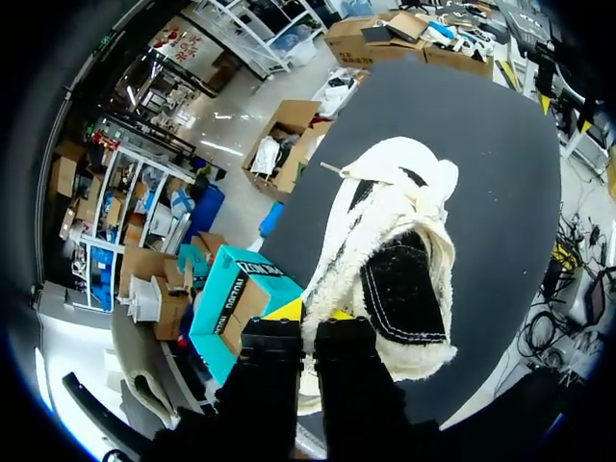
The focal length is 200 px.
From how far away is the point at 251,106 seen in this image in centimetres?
252.2

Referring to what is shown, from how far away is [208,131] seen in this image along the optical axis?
3012 mm

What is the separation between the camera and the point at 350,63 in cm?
136.9

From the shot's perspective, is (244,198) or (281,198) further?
(244,198)

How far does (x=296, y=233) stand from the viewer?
21.43 inches

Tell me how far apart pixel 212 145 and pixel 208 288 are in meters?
2.962

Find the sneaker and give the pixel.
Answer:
[395,259]

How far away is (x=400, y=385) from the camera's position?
0.299 metres

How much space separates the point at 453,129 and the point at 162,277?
234.5 centimetres

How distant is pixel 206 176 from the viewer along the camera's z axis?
2239mm

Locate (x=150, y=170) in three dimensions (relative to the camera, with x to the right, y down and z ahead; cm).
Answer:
(-179.6, -62.0, 171.4)

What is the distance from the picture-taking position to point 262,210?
5.814 feet

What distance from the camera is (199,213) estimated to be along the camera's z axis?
203.1 centimetres

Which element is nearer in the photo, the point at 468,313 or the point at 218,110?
the point at 468,313

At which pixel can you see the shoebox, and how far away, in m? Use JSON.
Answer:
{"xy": [232, 303], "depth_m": 0.572}

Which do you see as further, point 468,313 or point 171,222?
point 171,222

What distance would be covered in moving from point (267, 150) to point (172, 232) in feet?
5.067

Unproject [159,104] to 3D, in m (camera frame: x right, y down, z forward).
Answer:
(-3.186, -2.568, 2.826)

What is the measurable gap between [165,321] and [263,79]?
11.738 ft
